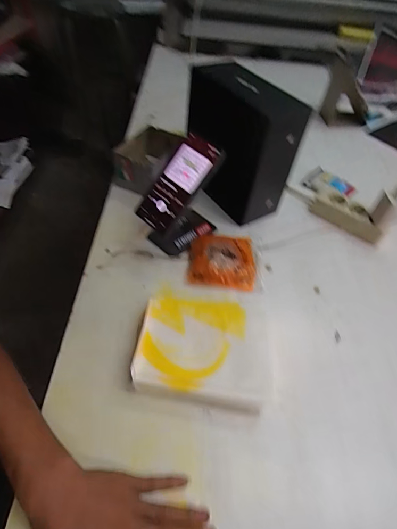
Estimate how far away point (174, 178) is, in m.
0.530
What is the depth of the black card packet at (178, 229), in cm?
64.6
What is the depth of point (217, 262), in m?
0.571
